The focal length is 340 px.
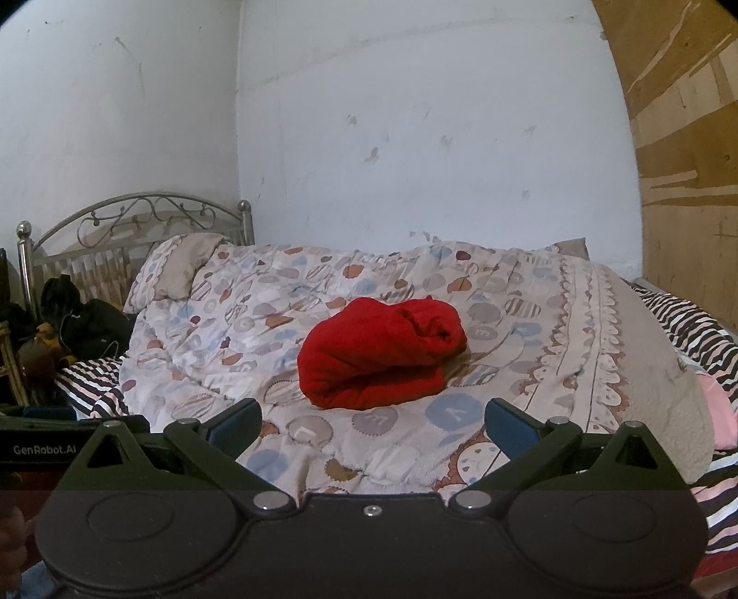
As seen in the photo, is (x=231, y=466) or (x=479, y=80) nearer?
(x=231, y=466)

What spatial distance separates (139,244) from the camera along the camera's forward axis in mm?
1408

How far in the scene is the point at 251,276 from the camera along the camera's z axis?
3.241 feet

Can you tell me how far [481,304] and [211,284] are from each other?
2.677ft

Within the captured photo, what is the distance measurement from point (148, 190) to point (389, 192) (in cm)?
129.5

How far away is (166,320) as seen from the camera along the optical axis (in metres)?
0.920

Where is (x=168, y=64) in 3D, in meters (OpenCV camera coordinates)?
(-1.212, -1.498, 1.348)

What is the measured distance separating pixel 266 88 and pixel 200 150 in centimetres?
61.4

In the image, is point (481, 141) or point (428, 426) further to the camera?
point (481, 141)

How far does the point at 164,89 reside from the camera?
1.378 m

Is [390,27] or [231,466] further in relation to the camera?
[390,27]

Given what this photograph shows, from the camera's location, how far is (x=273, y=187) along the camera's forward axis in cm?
200.8

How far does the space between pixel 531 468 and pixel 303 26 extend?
8.227 ft

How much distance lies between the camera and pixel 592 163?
1.294m

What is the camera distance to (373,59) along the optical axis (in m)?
1.538

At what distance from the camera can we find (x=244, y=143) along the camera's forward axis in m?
2.004

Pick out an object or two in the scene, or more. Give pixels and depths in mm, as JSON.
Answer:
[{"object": "quilt", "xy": [508, 314], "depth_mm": 655}]

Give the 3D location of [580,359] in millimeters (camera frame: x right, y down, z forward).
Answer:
(285, 58, 412)
